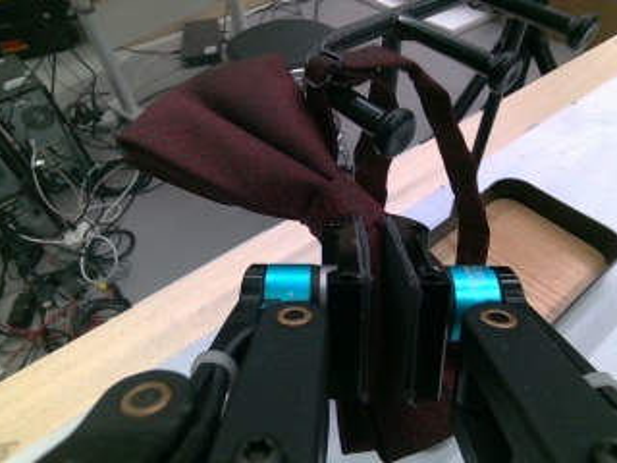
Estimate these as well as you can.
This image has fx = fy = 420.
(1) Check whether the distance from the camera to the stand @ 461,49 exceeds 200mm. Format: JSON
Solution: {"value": false}
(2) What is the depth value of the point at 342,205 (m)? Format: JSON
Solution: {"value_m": 0.125}
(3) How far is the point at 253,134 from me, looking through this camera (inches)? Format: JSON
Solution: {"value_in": 5.2}
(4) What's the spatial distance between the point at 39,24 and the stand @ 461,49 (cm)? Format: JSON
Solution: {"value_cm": 256.9}
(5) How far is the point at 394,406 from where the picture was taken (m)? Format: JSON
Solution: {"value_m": 0.088}
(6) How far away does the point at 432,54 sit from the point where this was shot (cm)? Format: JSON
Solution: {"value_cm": 191.2}
